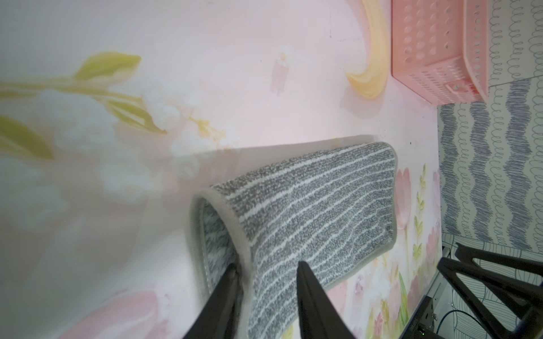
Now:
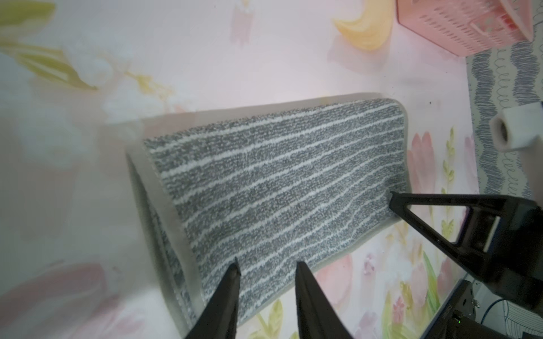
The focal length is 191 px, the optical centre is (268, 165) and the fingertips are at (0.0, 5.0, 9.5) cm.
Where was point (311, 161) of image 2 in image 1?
[327, 197]
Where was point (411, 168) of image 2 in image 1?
[395, 200]
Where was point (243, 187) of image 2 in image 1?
[282, 223]
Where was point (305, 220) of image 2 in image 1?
[323, 250]
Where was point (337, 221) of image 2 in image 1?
[343, 250]
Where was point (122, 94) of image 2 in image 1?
[185, 136]
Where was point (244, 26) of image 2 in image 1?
[281, 77]
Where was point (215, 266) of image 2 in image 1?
[259, 298]
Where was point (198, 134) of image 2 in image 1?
[257, 179]
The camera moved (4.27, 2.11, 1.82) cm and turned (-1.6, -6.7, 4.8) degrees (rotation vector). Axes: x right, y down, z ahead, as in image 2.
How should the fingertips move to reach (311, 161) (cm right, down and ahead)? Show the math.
Match in image 1: (327, 197)
Lens distortion: small
Corrected for the turn = (327, 197) rotated by (1.6, 6.7, -4.8) degrees = (355, 187)
Parallax in x = 355 − 311 = 44 px
Pixels from centre = 355 − 268 = 87 px
Depth = (focal length × move right − pixels from centre × move ahead) ÷ parallax = (191 × 4.27 − 87 × 1.82) ÷ 44 = (815.57 − 158.34) ÷ 44 = 657.23 ÷ 44 = 14.9 cm
Right of the camera = (x − centre x) × depth ÷ focal length = (311 − 268) × 14.9 ÷ 191 = 3.4 cm
Down from the camera = (y − centre y) × depth ÷ focal length = (161 − 165) × 14.9 ÷ 191 = -0.3 cm
From the fingertips = (right, down, depth) − fingertips = (3.4, -0.3, 14.9) − (0.0, 5.0, 9.5) = (3.4, -5.3, 5.4) cm
Is that point where the fingertips would close? no
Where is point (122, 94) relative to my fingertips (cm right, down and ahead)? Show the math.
Match in image 1: (185, 136)
Lens distortion: small
Corrected for the turn = (185, 136) rotated by (1.6, 6.7, -4.8) degrees = (208, 138)
Parallax in x = 208 − 122 = 86 px
Pixels from centre = 208 − 268 = -60 px
Depth = (focal length × move right − pixels from centre × move ahead) ÷ parallax = (191 × 4.27 − (-60) × 1.82) ÷ 86 = (815.57 − (-109.2)) ÷ 86 = 924.77 ÷ 86 = 10.8 cm
Right of the camera ≈ -8.3 cm
Down from the camera ≈ -3.8 cm
From the fingertips = (right, down, depth) − fingertips = (-8.3, -3.8, 10.8) − (0.0, 5.0, 9.5) = (-8.3, -8.8, 1.3) cm
Is that point where the fingertips would close? no
